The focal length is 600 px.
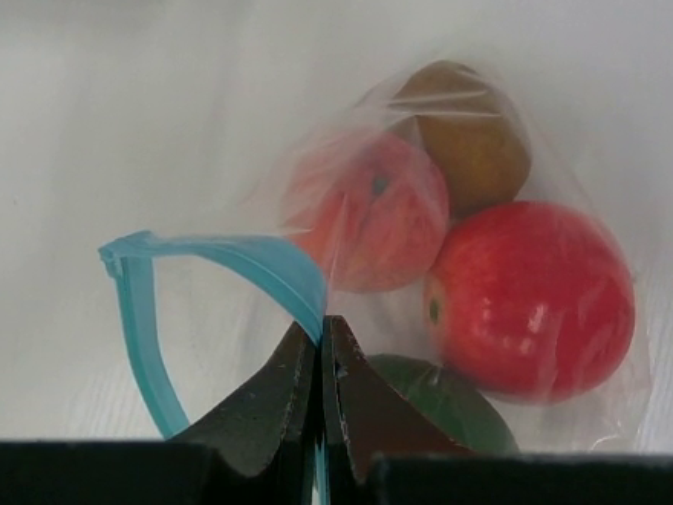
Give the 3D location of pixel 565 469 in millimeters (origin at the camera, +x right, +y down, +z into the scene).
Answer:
(13, 12, 34)

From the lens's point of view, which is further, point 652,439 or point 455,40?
point 455,40

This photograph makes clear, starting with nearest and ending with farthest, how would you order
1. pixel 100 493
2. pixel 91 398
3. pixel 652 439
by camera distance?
pixel 100 493
pixel 652 439
pixel 91 398

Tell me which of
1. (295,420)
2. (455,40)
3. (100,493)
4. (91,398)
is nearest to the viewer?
(100,493)

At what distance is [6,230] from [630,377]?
33.4 cm

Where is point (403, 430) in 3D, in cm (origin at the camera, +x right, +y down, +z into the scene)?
(0.9, 2.4, 8.1)

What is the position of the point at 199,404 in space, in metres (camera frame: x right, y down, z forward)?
(-0.071, 0.079, 0.310)

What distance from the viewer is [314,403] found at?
9.8 cm

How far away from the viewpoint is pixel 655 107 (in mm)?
275

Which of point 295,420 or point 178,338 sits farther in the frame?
point 178,338

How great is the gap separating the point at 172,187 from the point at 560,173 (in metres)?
0.20

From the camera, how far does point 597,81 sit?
0.920 feet

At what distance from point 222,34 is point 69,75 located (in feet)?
0.30

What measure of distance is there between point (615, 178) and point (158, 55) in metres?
0.24

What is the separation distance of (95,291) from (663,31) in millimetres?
313

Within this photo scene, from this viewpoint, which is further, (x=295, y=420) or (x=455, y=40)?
(x=455, y=40)

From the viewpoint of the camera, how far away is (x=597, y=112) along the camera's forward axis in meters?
0.28

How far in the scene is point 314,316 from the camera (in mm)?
127

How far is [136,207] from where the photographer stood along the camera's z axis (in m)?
0.32

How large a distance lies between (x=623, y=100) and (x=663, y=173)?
0.04m

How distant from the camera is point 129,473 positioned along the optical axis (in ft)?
0.11

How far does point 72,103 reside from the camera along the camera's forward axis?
333 mm

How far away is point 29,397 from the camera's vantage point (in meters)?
0.33
